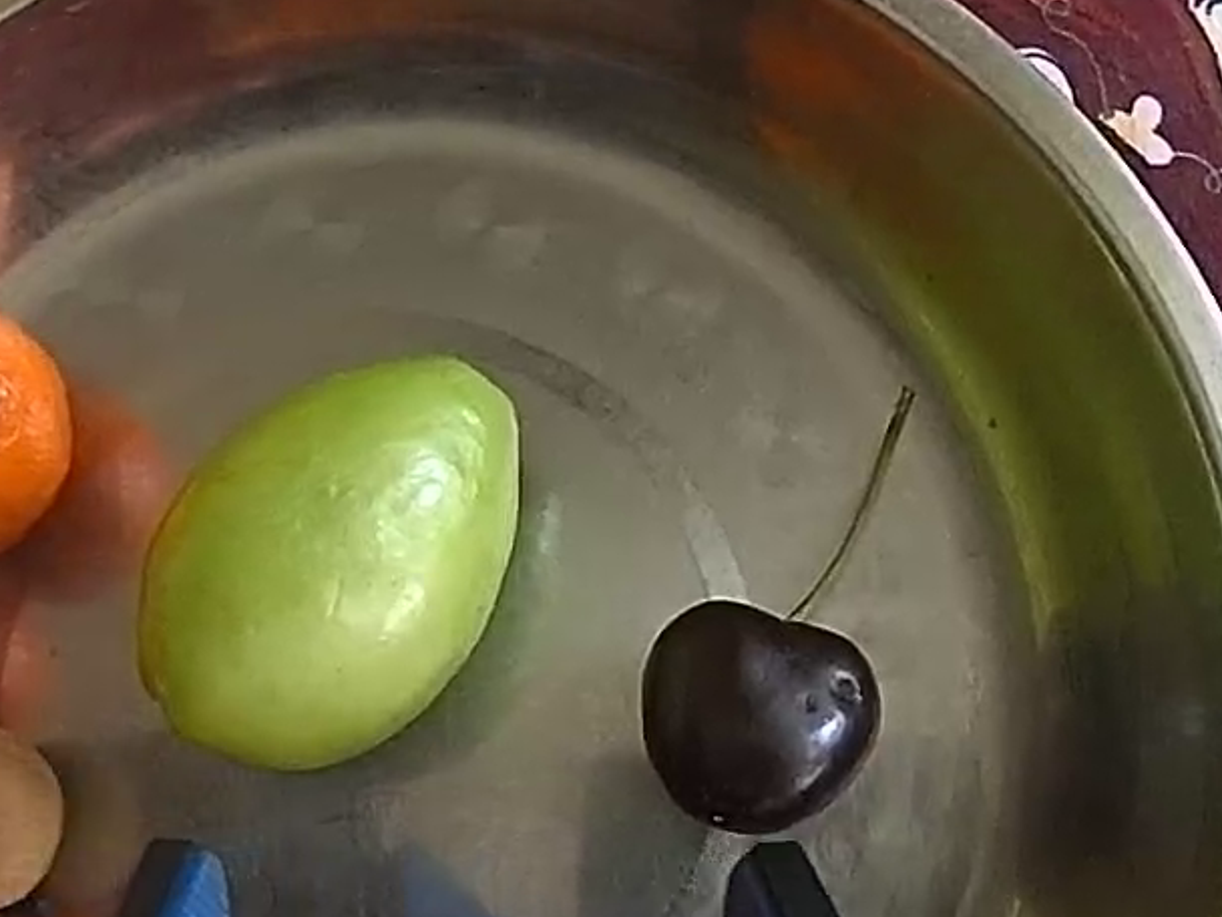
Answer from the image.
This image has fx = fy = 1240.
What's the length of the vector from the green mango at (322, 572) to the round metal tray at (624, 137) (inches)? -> About 3.2 inches, straight-line.
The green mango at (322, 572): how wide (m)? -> About 0.037 meters.
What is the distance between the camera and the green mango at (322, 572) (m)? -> About 0.131 meters from the camera.
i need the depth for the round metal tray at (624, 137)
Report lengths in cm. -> Maybe 16.8 centimeters.
